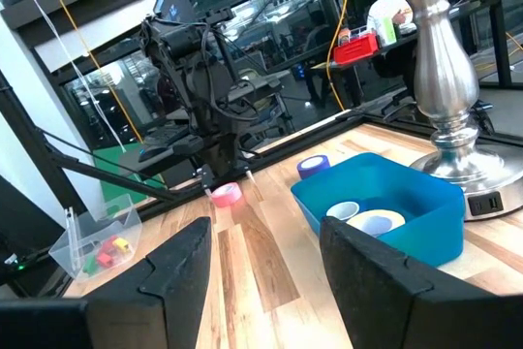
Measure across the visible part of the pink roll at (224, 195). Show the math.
True size ~ 6.1 cm
Opposite edges: (213, 201), (239, 188)
Size in pixels = sqrt((239 - 213)**2 + (201 - 188)**2) = 29 px
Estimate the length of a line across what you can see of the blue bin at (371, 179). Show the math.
True size ~ 20.2 cm
Opposite edges: (299, 181), (462, 225)
Size in pixels = sqrt((462 - 299)**2 + (225 - 181)**2) = 169 px
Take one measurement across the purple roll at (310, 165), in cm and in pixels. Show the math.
True size ~ 6.0 cm
Opposite edges: (298, 171), (328, 158)
Size in pixels = sqrt((328 - 298)**2 + (171 - 158)**2) = 33 px
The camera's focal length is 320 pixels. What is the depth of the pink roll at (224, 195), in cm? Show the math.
Distance = focal length * true size / size in pixels = 320 * 6.1 / 29 = 67.3 cm
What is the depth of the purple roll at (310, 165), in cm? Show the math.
Distance = focal length * true size / size in pixels = 320 * 6.0 / 33 = 58.2 cm
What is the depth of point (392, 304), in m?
0.066
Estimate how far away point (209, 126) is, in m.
0.581
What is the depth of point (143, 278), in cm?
6.5
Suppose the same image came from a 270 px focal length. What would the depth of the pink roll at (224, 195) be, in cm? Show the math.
Distance = focal length * true size / size in pixels = 270 * 6.1 / 29 = 56.8 cm
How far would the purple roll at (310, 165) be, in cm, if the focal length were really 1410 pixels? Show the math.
Distance = focal length * true size / size in pixels = 1410 * 6.0 / 33 = 256.4 cm
